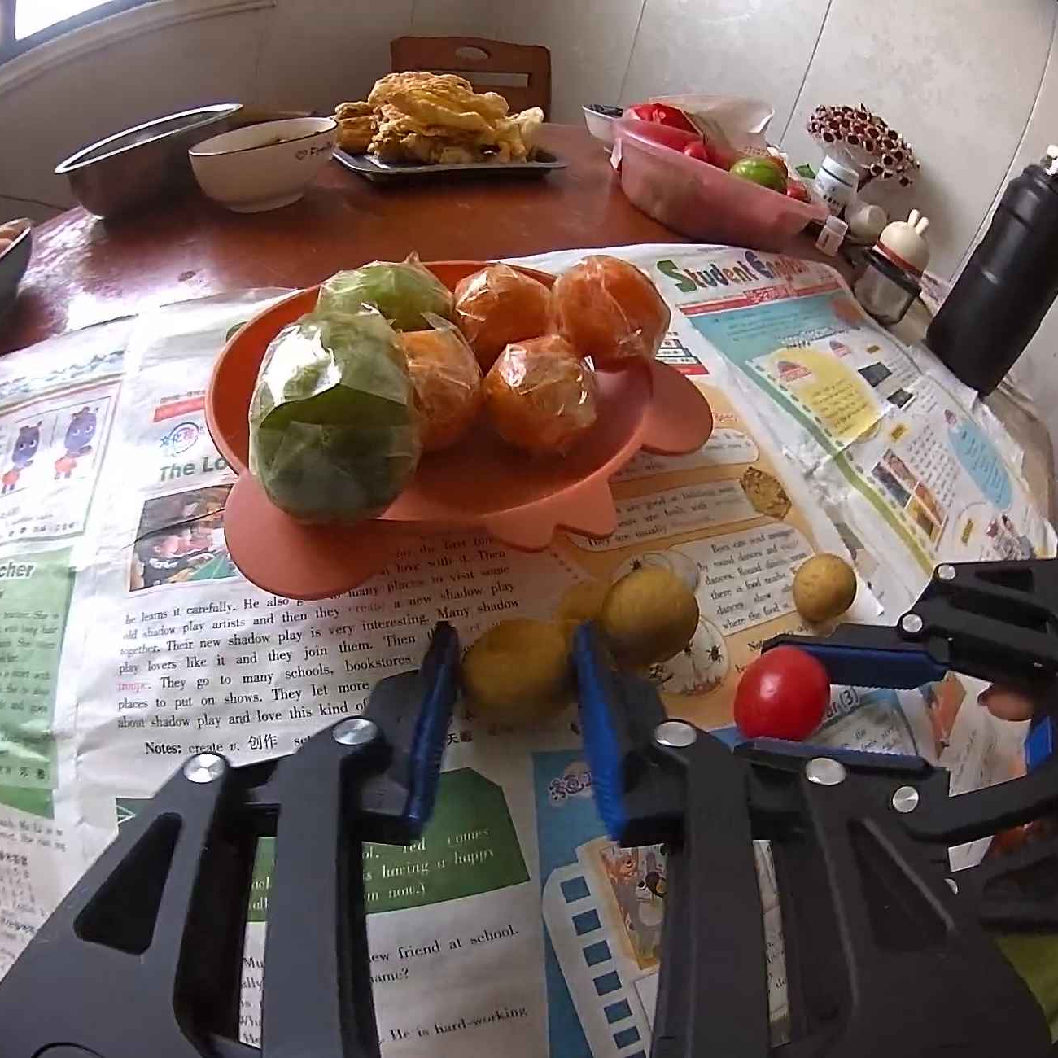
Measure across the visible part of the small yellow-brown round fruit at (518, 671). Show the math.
Actual span ≈ 2.5 cm
Edges: (518, 618), (518, 724)
Apparent span = 724 - 618 = 106 px
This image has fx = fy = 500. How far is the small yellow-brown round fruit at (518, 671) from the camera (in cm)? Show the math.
Distance from the camera = focal length * actual span / apparent span = 500 * 2.5 / 106 = 11.8 cm
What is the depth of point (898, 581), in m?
0.173
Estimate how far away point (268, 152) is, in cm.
23.2
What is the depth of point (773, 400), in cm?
22.6
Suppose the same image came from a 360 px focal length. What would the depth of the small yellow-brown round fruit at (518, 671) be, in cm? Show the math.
Distance from the camera = focal length * actual span / apparent span = 360 * 2.5 / 106 = 8.5 cm
